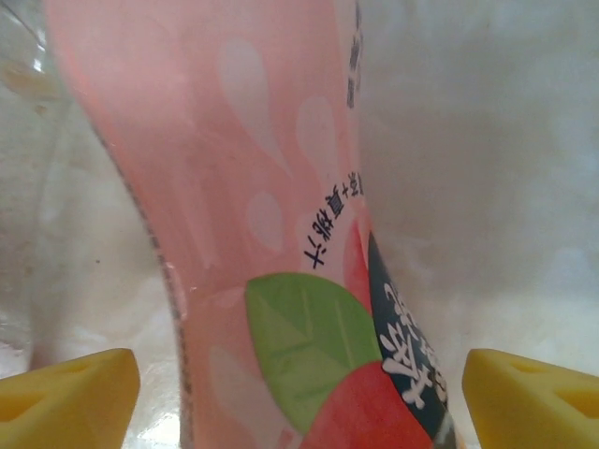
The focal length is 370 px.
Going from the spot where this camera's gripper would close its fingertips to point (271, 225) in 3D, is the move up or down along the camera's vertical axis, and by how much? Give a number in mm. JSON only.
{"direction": "up", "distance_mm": 36}

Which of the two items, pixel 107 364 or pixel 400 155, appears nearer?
pixel 107 364

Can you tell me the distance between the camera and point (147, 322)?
132 millimetres

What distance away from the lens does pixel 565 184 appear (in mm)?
118

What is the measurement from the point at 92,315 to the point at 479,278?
137 millimetres

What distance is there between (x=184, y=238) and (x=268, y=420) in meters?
0.034

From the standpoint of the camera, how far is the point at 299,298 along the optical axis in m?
0.063

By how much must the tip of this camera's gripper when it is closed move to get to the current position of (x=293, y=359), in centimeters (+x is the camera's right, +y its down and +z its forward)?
(-0.2, -1.4, -3.2)

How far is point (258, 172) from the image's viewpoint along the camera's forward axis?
2.43 inches

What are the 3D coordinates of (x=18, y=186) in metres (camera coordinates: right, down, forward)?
(-0.101, -0.015, 0.131)

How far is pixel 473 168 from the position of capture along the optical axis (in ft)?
0.393

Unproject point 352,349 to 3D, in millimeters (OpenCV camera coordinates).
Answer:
(9, 22, 66)

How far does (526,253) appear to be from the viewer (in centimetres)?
12.1

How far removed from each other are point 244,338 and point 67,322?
107 mm

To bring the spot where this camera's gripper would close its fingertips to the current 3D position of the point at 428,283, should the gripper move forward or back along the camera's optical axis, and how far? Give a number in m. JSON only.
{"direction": "forward", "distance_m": 0.031}

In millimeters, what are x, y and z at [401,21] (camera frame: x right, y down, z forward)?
(33, -67, 117)

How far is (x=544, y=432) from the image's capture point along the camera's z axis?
65 millimetres

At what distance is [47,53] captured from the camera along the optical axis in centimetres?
12.6

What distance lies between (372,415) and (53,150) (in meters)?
0.133

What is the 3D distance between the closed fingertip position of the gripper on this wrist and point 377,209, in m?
0.057

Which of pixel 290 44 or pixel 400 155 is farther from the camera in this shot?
pixel 400 155

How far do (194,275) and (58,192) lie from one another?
3.82 inches

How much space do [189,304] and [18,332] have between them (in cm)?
11.4

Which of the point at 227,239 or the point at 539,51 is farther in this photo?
the point at 539,51

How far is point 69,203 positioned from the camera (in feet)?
0.426
